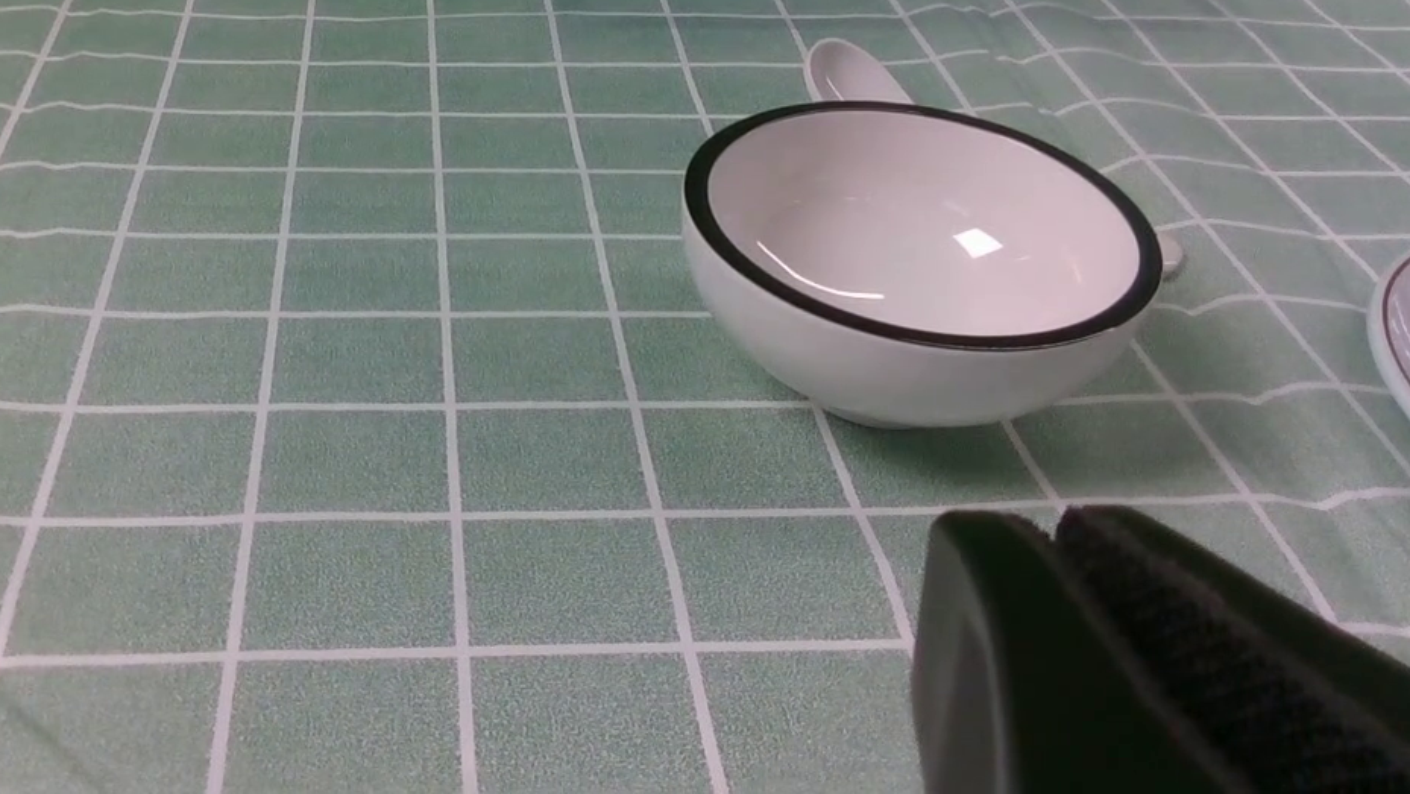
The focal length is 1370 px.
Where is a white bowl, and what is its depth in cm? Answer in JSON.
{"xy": [917, 254], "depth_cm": 36.8}
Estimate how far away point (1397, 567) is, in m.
0.32
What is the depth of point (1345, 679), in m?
0.09
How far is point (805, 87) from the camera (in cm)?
50.6
